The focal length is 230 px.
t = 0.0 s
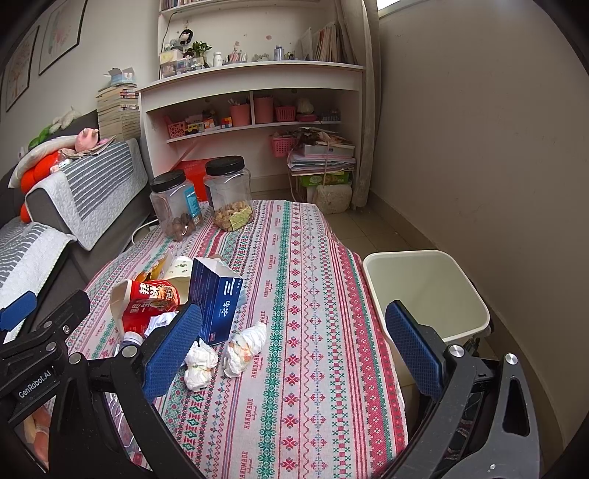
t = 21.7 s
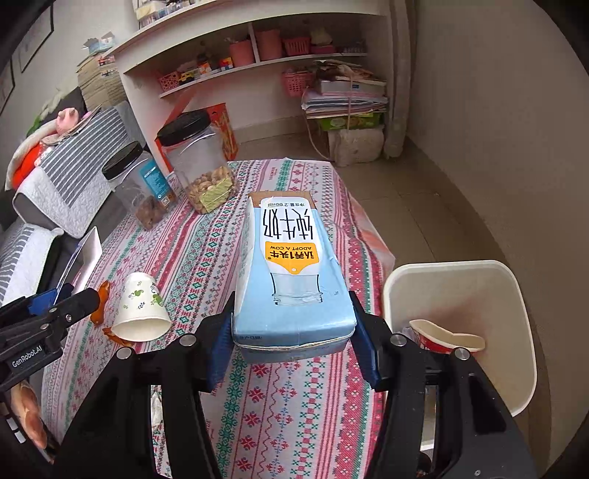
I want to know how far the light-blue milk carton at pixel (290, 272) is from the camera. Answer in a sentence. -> The camera sees the light-blue milk carton at pixel (290, 272) at a depth of 11.1 cm.
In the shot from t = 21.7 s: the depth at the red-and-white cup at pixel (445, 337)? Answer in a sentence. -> The red-and-white cup at pixel (445, 337) sits 29.0 cm from the camera.
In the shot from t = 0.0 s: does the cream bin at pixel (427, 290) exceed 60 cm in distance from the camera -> Nope
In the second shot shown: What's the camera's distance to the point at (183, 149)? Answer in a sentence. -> The depth at the point at (183, 149) is 30.0 cm.
